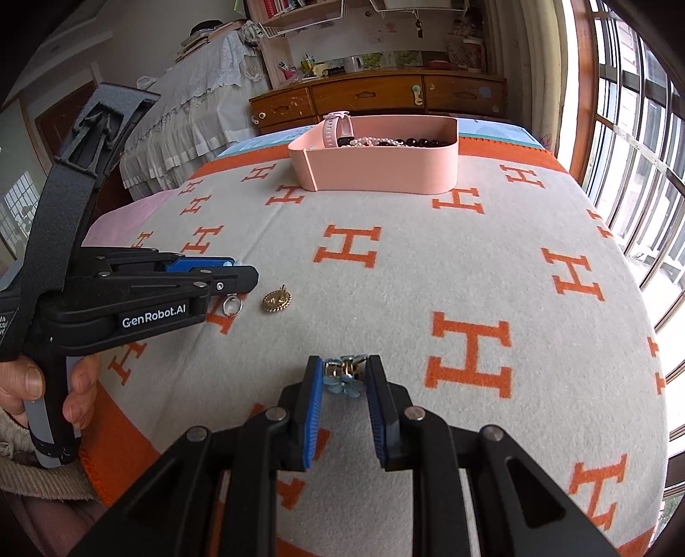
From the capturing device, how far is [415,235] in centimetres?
18.7

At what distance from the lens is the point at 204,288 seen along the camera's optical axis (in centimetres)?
11.4

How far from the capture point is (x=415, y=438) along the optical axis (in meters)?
0.070

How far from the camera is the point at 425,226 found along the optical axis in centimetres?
19.2

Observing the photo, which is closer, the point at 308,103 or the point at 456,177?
the point at 456,177

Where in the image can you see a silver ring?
(231, 305)

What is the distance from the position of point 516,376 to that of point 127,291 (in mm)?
193

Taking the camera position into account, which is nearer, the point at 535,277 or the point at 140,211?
the point at 535,277

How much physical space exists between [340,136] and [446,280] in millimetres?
259

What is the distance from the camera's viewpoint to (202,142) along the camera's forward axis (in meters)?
1.136

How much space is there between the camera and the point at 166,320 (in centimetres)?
9.4

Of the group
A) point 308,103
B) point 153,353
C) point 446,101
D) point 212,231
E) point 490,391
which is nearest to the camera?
point 490,391

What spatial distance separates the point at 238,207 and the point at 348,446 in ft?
0.903

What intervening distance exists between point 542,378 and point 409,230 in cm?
14.0

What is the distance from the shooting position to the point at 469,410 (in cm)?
10.5

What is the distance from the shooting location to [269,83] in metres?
1.126

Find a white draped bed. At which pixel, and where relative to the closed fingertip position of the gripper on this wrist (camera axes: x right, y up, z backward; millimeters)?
(193, 116), offset (-853, 1049, -913)

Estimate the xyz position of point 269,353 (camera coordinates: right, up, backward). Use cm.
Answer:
(-4.4, -3.5, -14.8)

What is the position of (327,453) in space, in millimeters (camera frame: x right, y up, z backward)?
(-8, -74, -107)
